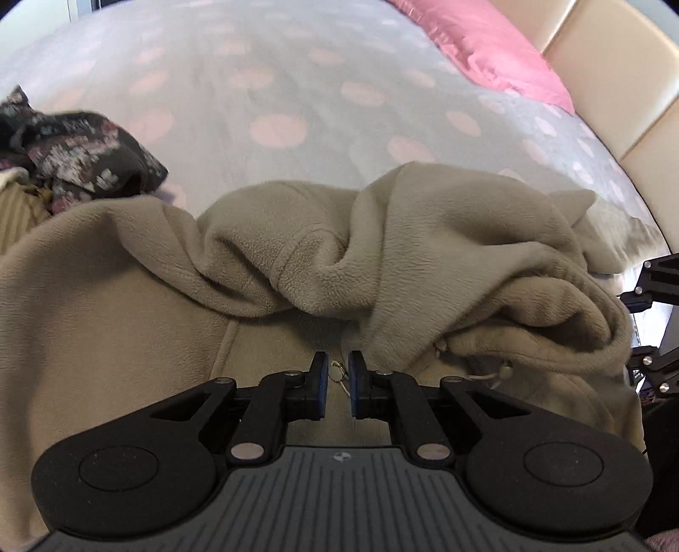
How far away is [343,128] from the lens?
0.39 m

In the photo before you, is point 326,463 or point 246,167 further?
point 246,167

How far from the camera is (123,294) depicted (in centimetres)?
18.9

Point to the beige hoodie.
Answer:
(425, 238)

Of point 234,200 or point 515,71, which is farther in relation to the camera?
point 515,71

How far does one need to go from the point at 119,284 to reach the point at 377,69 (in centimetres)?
57.3

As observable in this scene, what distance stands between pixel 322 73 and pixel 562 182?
1.651 feet

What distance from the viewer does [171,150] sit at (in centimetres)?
31.6

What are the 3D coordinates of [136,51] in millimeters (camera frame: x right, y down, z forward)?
(-426, -483, 413)

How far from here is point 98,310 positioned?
0.18m

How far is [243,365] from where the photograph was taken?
21.2cm

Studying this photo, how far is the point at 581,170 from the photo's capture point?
0.56m

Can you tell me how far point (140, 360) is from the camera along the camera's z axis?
175mm

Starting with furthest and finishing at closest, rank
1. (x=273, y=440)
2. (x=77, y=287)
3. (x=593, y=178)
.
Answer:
(x=593, y=178)
(x=77, y=287)
(x=273, y=440)

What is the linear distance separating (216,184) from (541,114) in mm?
832

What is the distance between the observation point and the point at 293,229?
7.65 inches

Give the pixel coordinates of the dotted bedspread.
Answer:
(263, 85)

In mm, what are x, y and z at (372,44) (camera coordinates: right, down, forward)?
(71, -547, 569)

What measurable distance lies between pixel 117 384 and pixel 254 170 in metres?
0.26
